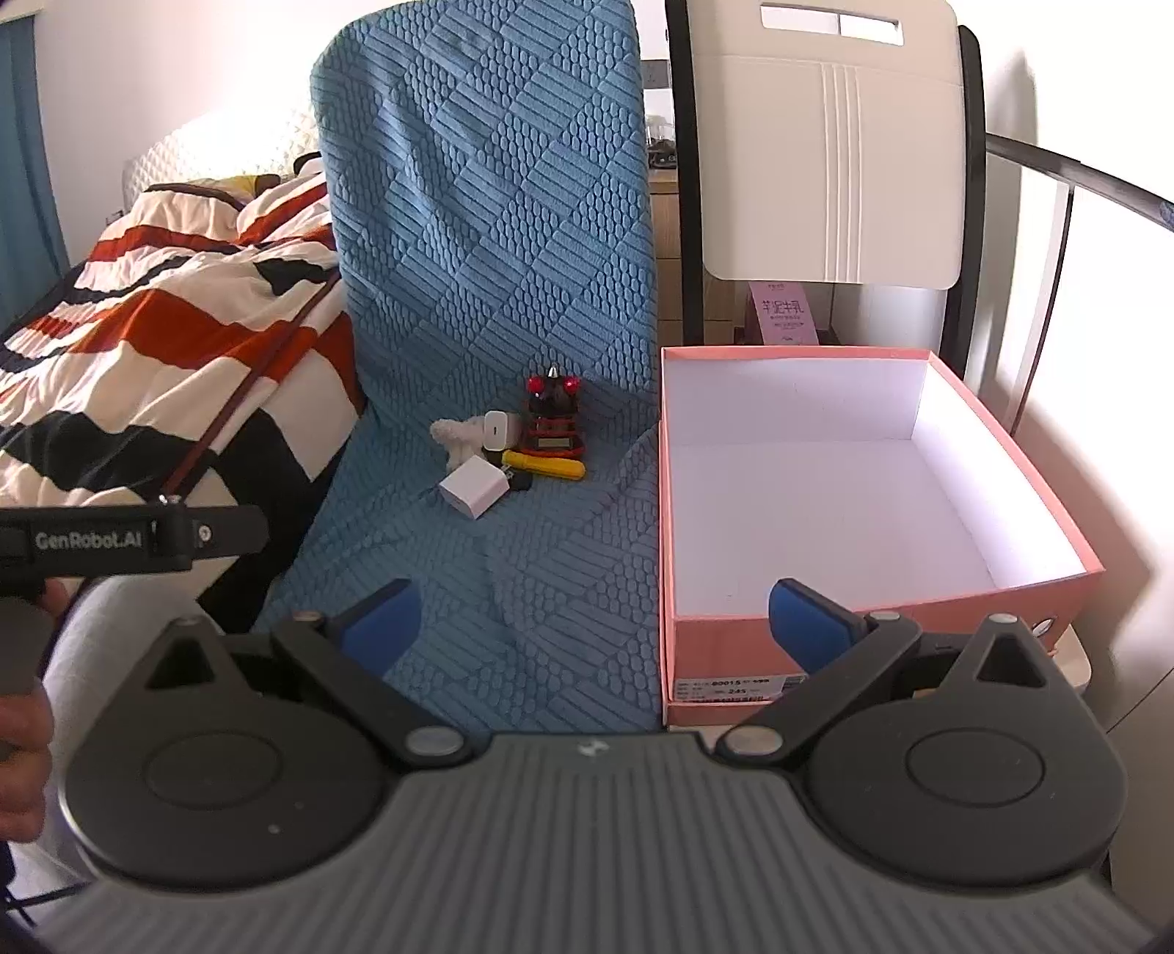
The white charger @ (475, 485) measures 57 millimetres across.
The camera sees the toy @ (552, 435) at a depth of 554 millimetres.
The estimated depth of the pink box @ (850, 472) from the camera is 515 millimetres.
